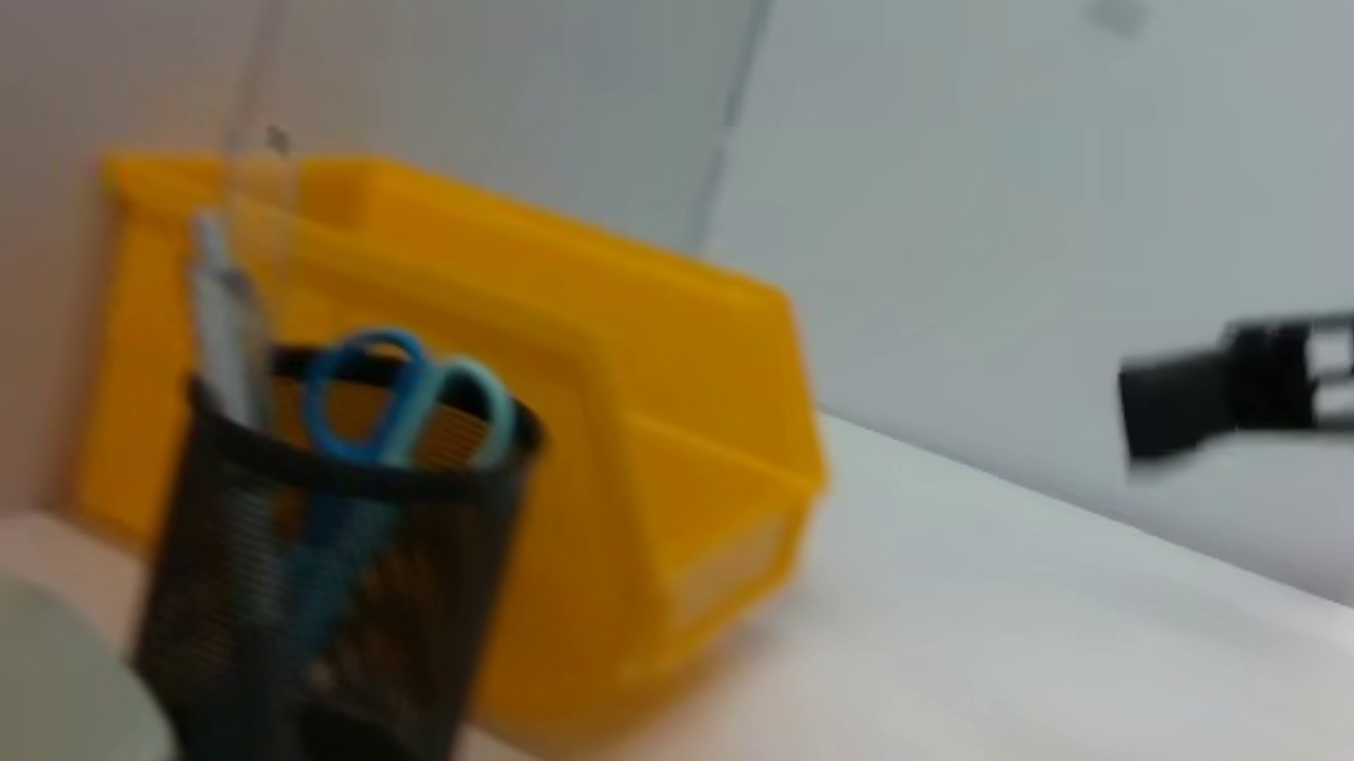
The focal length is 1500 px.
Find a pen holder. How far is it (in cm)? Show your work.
Position in the image: (344, 596)
Endpoints: (164, 535), (491, 622)
Span in pixels = sqrt((491 - 164)^2 + (622 - 535)^2) = 338 px
Physical span: about 7.4 cm
Distance from the camera = focal length * physical span / span in pixels = 1500 * 7.4 / 338 = 32.8 cm
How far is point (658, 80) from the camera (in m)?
0.790
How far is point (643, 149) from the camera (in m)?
0.796
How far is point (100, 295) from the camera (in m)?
0.489
